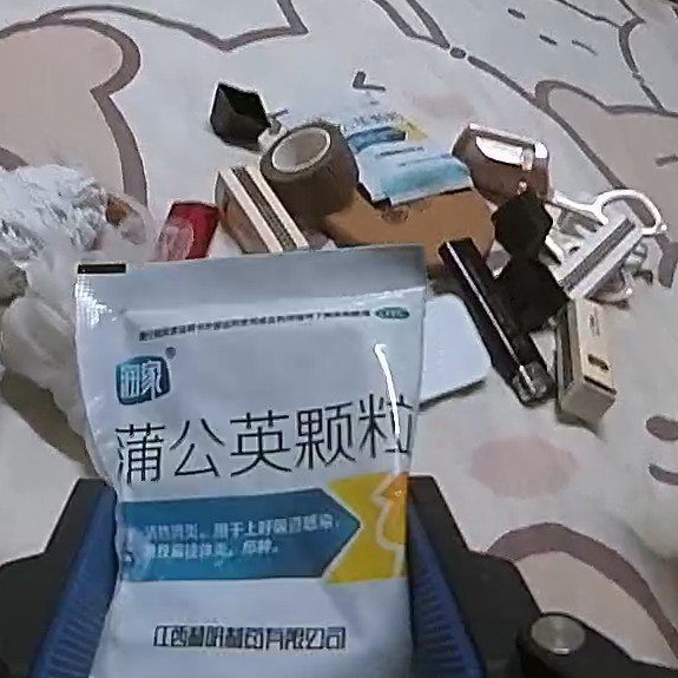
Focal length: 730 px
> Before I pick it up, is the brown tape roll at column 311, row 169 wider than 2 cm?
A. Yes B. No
A
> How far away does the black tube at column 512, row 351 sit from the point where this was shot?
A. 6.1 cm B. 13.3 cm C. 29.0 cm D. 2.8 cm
C
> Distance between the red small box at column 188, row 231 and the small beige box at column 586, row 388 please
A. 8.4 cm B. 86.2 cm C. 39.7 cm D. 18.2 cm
D
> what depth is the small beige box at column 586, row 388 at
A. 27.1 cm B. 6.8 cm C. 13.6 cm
A
